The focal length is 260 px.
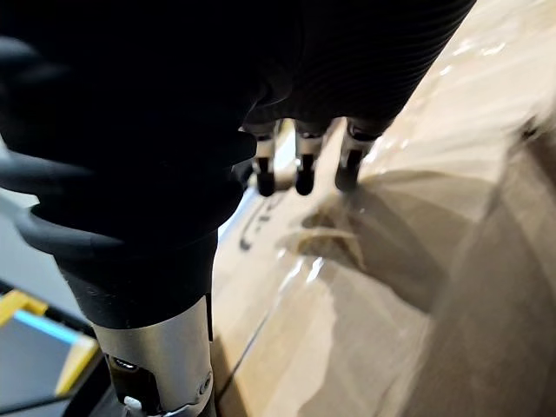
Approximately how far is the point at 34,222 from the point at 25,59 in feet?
0.10

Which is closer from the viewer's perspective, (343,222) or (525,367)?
(525,367)

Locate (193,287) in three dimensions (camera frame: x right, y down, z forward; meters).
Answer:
(-0.020, 0.017, 0.066)

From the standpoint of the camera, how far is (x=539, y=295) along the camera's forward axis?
0.225 ft

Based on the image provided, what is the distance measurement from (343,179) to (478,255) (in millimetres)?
71

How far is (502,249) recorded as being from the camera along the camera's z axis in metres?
0.08

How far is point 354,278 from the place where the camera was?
4.07 inches

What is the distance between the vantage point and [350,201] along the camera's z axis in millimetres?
137

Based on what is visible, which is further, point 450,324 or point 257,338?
point 257,338

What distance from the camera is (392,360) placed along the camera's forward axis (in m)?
0.08

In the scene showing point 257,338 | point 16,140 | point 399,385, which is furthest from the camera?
point 257,338

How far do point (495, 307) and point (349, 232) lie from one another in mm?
60

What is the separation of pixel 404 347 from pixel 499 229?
0.155ft

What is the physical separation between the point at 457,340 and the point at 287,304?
0.214 ft

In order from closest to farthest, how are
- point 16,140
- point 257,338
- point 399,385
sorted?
point 16,140 < point 399,385 < point 257,338

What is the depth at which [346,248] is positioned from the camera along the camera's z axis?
0.12m

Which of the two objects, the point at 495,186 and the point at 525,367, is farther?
the point at 495,186

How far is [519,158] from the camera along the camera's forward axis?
9.0 cm

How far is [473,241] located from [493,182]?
24mm

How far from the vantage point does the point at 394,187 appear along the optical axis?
0.12 metres

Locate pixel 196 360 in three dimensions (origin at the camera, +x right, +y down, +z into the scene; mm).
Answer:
(-23, 43, 79)

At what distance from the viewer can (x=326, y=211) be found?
0.15 metres

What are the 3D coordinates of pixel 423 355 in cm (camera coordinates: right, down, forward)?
(4.2, 3.8, 7.2)
